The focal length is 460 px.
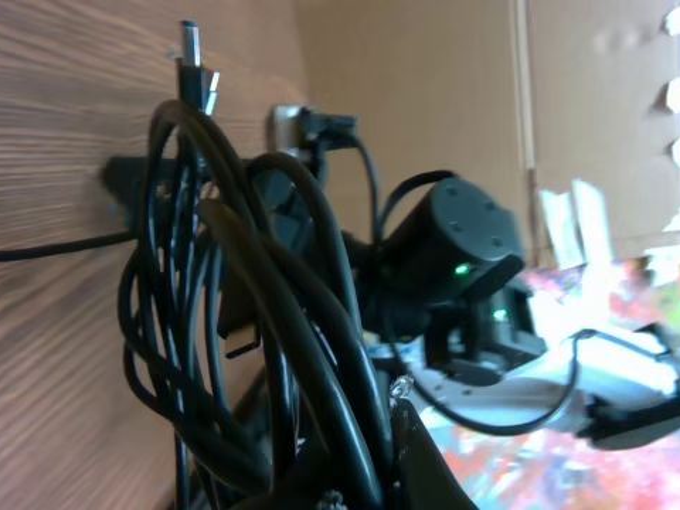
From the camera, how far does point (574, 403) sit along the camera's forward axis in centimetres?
44.1

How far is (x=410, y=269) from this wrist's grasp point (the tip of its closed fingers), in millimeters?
179

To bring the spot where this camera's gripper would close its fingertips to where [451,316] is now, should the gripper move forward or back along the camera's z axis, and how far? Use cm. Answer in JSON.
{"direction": "forward", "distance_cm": 20.6}

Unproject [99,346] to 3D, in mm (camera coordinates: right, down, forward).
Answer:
(-156, 60, 314)

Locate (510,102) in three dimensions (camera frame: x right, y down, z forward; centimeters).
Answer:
(34.8, -31.0, 90.8)

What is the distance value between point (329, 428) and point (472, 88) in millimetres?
960

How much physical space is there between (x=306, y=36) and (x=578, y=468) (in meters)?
1.199

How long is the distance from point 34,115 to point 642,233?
3.398 feet

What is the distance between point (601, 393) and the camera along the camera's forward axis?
0.405m

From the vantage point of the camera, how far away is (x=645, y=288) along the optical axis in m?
0.965

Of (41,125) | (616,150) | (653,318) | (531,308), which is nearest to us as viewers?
(41,125)

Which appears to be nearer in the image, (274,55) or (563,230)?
(274,55)

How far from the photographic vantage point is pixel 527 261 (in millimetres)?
971

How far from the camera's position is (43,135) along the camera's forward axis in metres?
0.290

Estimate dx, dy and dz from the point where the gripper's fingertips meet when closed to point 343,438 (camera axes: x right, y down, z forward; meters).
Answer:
(-0.007, -0.007, -0.026)

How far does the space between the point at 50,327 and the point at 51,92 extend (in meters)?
0.145

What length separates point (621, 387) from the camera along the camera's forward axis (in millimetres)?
395

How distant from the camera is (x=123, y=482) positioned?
1.048 ft

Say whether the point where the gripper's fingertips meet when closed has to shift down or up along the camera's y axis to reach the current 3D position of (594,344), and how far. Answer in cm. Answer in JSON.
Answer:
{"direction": "down", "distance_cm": 4.4}

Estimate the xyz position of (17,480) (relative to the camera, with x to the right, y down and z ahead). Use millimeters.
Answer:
(-164, 116, 248)

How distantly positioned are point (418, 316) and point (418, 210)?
77mm

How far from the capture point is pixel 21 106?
10.90 inches

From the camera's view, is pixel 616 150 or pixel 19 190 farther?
pixel 616 150

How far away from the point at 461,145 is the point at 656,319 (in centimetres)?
59.8

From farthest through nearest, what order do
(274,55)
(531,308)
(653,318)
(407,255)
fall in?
(653,318) → (274,55) → (531,308) → (407,255)

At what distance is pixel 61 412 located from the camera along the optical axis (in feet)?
0.915

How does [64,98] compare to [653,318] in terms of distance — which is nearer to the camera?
[64,98]
